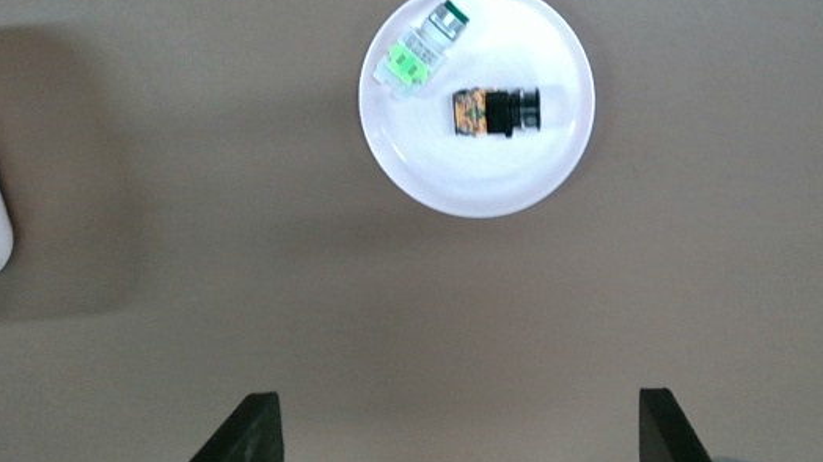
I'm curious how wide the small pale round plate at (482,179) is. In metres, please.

0.186 metres

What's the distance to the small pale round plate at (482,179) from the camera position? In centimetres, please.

50.7 centimetres

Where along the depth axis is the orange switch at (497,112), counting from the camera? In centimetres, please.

46.6 centimetres

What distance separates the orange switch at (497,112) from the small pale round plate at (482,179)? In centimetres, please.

6.7 centimetres

